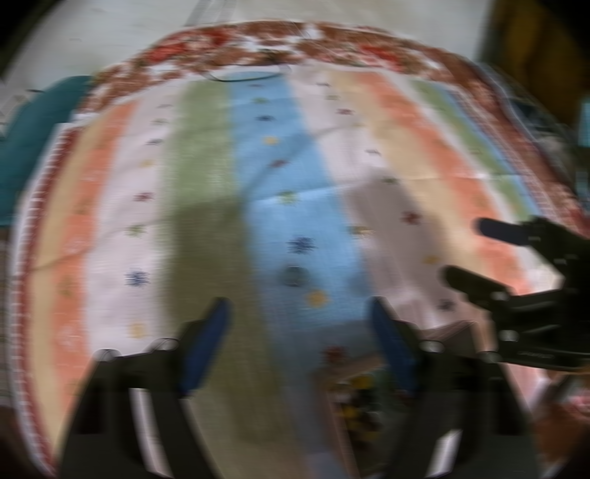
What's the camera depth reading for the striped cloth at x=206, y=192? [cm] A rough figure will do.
Approximately 25 centimetres.
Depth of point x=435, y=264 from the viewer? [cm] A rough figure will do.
Approximately 23 centimetres.
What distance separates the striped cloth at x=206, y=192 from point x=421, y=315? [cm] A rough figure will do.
Approximately 28 centimetres.
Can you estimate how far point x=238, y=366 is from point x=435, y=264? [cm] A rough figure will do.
Approximately 24 centimetres.
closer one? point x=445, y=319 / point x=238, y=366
Point x=238, y=366.
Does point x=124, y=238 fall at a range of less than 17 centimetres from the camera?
No.
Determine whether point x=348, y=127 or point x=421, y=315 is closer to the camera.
Point x=421, y=315.
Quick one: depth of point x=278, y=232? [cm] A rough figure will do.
Approximately 24 centimetres.
